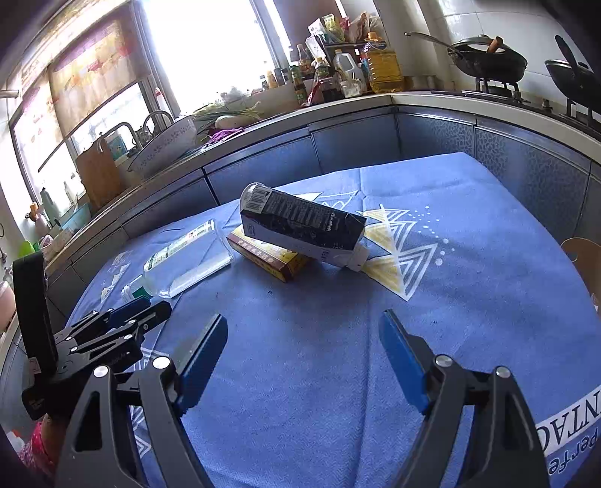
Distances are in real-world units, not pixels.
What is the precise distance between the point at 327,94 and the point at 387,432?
125.9cm

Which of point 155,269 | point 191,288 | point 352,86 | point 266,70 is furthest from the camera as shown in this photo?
point 266,70

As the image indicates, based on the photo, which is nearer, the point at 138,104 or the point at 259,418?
the point at 259,418

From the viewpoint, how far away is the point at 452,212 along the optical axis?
9.40 inches

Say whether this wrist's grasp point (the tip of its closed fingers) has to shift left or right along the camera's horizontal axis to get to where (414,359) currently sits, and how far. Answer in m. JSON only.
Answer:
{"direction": "right", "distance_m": 0.042}

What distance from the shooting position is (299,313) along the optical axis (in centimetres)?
22.4

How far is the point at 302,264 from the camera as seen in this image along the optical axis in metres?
0.270

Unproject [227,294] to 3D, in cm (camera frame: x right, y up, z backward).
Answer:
(-9.5, -4.8, -27.8)

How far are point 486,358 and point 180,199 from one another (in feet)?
2.759

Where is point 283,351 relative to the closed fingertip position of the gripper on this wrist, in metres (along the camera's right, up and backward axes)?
(-0.018, -0.050, -0.068)

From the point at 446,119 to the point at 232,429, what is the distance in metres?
0.861

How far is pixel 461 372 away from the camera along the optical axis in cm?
6.1

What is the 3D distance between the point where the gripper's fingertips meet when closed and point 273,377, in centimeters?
8.9

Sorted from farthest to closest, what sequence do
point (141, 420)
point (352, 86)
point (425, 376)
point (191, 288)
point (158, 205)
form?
point (352, 86) > point (158, 205) > point (191, 288) > point (141, 420) > point (425, 376)

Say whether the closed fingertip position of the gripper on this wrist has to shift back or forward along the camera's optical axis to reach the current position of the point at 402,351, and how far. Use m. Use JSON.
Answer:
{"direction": "back", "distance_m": 0.046}

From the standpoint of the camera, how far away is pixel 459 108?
0.440 m

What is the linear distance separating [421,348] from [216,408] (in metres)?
0.186

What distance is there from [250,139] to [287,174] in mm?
182

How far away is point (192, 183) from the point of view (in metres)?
0.678

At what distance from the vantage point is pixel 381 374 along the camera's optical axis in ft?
0.507

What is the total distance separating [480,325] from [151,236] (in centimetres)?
71.5

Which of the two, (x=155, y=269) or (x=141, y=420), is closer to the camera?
(x=141, y=420)

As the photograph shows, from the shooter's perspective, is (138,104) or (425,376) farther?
(138,104)

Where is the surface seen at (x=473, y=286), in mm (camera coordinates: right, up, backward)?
(157, -28, -167)

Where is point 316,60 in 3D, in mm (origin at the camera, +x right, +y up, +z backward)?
(73, 1003, -860)

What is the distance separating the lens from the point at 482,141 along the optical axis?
43.7cm

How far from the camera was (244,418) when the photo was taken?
6.12 inches
